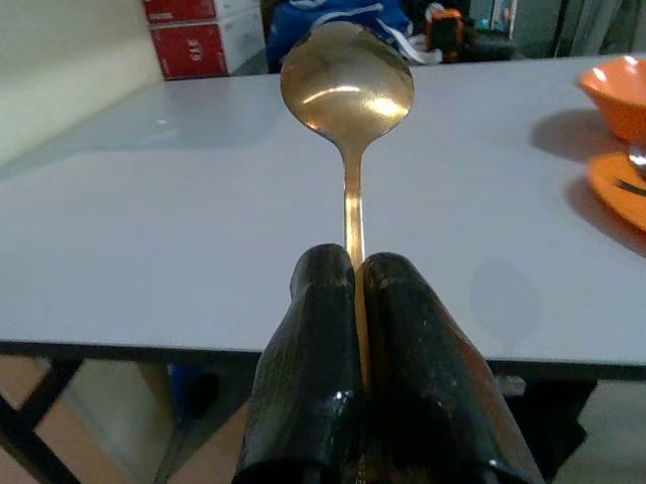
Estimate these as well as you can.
How far does the camera sit from pixel (593,254)? Tell me briefly. -> The range from the camera to pixel (593,254) is 25.9 centimetres.
Along the viewing direction, how far away is pixel (177,277)? Use a full sentence. -> From the look of it, pixel (177,277) is 27.5 centimetres from the camera.
Need the closer of pixel (615,273) and pixel (316,286) to the camera. Use a full sentence. -> Of pixel (615,273) and pixel (316,286), the lower depth value goes to pixel (316,286).
Find the distance between pixel (199,36) and the camera. Tell me briefly. -> In camera coordinates, pixel (199,36) has a depth of 80.3 centimetres.
Depth ordering question: pixel (626,284) in front of pixel (343,35) relative to the camera? -> no
I'm wondering how far pixel (199,36) is from pixel (593,254). Use a full sentence. -> Pixel (199,36) lies at a distance from pixel (593,254) of about 79.5 centimetres.
